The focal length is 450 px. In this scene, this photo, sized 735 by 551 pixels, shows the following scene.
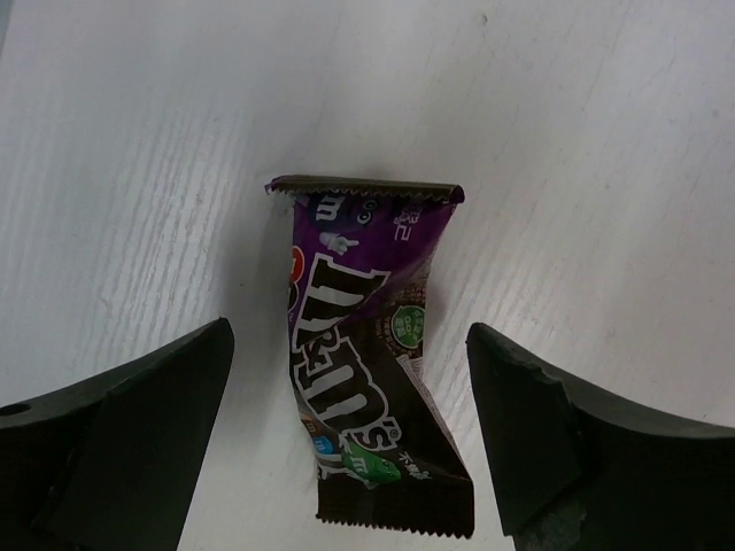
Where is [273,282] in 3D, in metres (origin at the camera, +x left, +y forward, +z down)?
(0.033, 0.157, 0.000)

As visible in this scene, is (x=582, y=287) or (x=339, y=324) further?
(x=582, y=287)

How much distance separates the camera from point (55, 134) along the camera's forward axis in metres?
0.140

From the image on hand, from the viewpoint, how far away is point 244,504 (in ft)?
0.568

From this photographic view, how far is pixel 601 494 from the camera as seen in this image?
67mm

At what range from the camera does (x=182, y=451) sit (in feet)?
0.367

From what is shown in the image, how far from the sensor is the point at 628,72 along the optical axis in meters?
0.156

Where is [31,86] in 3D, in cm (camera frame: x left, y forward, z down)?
(10.3, 13.6, -6.0)

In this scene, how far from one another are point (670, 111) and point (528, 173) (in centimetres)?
5.7

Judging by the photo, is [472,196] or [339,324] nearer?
[339,324]

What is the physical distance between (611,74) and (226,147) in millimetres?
135

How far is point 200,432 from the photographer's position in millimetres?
125

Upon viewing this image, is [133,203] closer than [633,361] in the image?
Yes

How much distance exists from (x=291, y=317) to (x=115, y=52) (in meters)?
0.098

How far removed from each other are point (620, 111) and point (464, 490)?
0.140 metres

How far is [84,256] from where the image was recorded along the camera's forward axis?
0.148 meters

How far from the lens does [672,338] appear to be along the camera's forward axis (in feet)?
0.590
